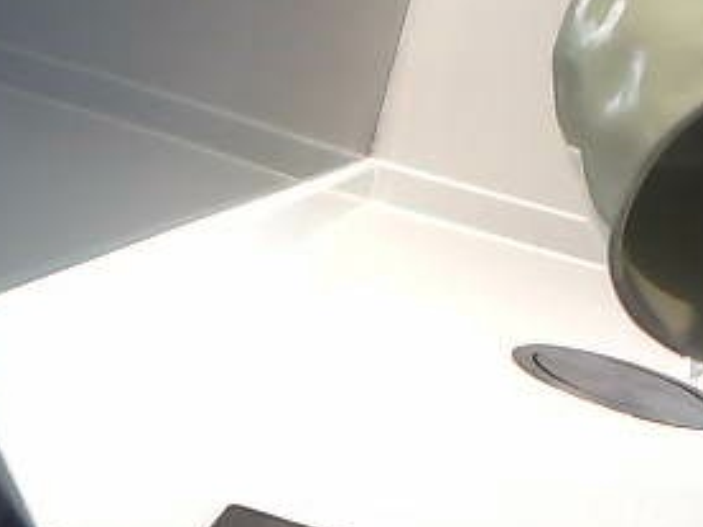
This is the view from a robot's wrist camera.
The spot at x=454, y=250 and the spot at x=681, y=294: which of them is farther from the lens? The spot at x=454, y=250.
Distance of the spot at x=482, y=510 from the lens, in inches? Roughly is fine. 21 inches.
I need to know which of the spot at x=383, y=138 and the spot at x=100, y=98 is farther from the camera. The spot at x=383, y=138.
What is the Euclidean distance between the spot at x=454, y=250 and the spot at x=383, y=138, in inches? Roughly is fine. 8 inches.
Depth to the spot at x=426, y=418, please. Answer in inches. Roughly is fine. 25 inches.
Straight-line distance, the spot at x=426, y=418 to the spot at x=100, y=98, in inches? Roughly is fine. 10 inches.
